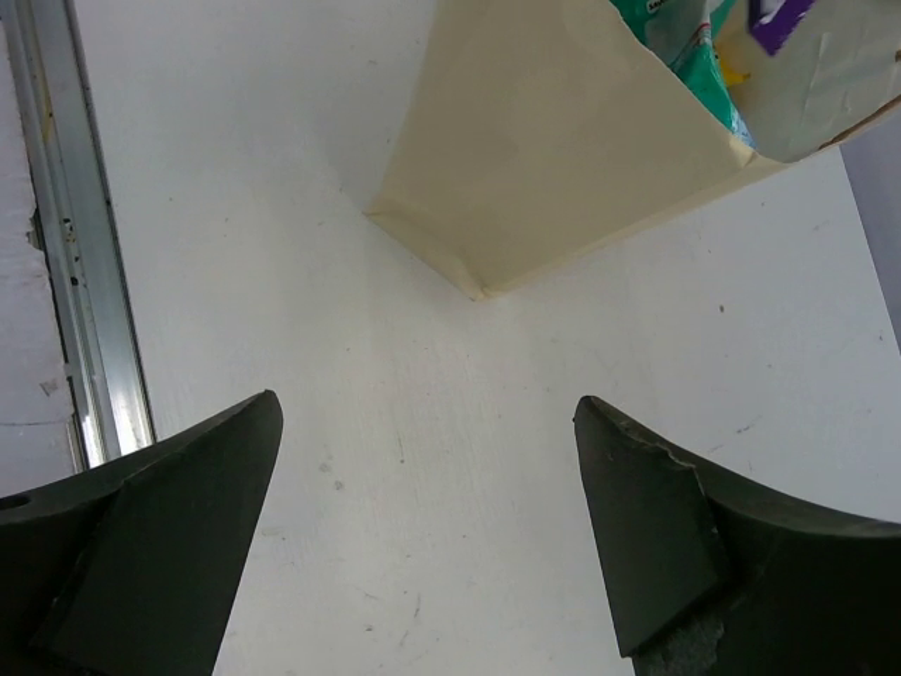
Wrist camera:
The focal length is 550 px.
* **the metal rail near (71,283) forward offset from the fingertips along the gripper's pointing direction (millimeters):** 174
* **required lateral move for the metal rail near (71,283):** left
